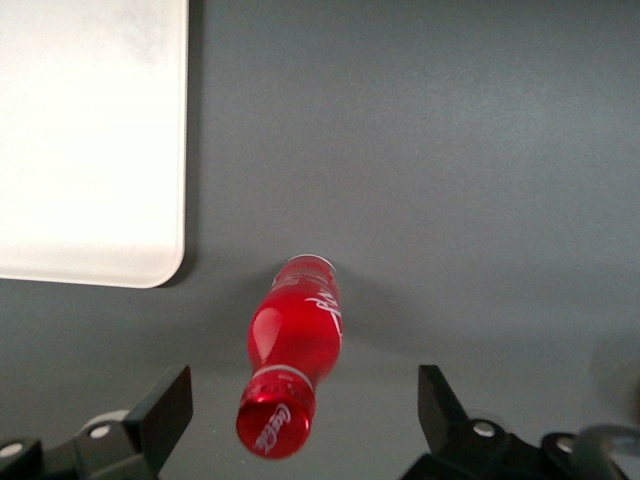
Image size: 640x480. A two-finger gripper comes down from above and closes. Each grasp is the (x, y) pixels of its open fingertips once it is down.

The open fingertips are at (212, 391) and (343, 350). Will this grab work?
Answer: Yes

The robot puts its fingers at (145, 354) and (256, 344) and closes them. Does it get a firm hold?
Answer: No

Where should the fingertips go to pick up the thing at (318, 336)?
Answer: [[222, 377], [337, 363]]

